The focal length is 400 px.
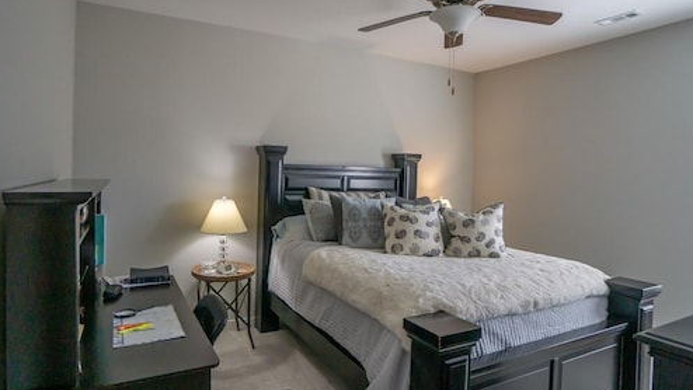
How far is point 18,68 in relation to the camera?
126cm

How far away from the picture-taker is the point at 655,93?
3379mm

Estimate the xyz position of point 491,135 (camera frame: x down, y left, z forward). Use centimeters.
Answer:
(-71, -171, 483)

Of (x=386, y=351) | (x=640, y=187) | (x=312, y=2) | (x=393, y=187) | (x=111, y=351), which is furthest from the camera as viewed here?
(x=393, y=187)

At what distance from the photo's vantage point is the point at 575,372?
221 centimetres

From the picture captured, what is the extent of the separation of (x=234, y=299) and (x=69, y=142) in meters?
1.77

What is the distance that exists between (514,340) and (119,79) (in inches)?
127

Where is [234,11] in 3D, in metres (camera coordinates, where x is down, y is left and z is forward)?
(-1.45, 0.89, 3.06)

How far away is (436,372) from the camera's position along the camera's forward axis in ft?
5.50

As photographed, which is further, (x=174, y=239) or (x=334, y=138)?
(x=334, y=138)

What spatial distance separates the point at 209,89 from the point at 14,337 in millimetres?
2679

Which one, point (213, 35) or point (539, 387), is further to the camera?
point (213, 35)

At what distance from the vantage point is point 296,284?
2953mm

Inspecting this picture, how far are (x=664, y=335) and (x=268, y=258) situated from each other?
2.92 metres

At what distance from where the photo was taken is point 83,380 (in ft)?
3.69

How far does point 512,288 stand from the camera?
7.00ft

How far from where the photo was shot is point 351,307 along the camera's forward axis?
2.29 meters

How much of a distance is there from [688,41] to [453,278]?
9.09 ft

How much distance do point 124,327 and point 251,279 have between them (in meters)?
2.07

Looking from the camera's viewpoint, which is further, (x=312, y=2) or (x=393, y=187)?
(x=393, y=187)

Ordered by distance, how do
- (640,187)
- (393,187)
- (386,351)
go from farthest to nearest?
(393,187)
(640,187)
(386,351)

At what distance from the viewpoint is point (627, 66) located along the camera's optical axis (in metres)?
3.55

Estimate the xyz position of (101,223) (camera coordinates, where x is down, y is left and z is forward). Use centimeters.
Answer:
(14, 125, 197)
